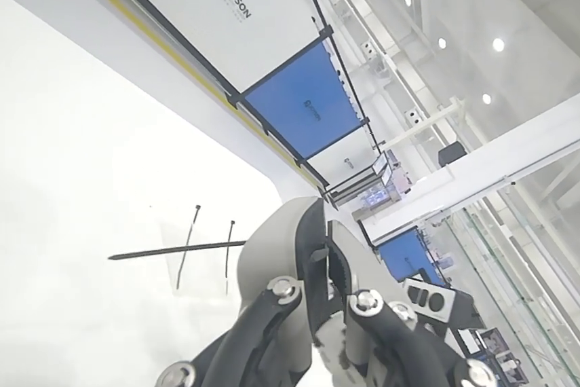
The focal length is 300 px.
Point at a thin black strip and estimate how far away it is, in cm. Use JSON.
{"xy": [325, 32], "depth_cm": 216.8}
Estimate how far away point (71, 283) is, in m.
0.237
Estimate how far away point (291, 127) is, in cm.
282.7
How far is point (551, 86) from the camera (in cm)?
296.7
